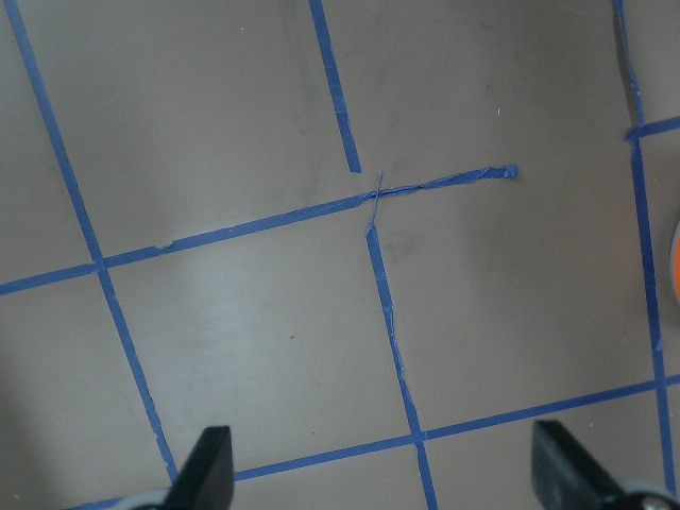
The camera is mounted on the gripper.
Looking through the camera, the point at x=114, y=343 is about 46.0 centimeters away.
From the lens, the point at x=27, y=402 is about 47.3 centimeters away.
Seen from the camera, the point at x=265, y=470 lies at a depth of 48.7 centimeters.
